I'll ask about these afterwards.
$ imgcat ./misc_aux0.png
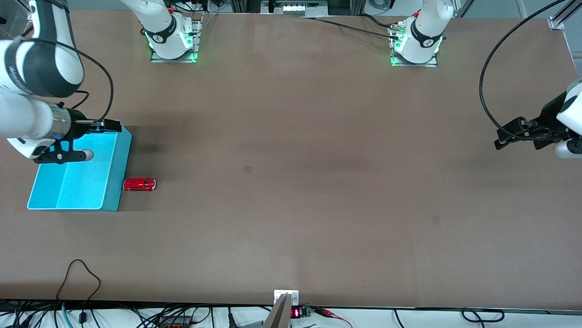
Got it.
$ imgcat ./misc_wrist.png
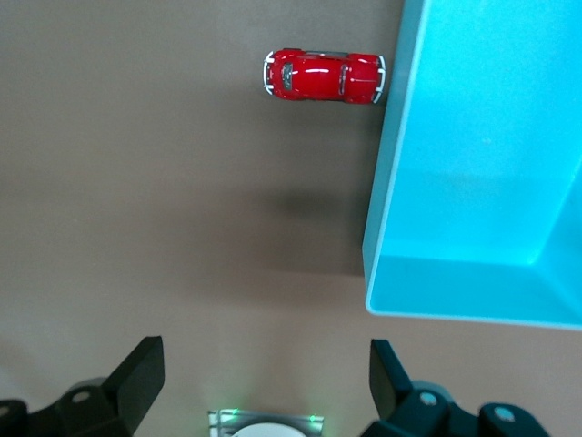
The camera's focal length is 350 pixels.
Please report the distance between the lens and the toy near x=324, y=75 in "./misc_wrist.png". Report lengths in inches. 12.7 inches
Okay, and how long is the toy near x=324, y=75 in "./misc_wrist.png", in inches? 4.6 inches
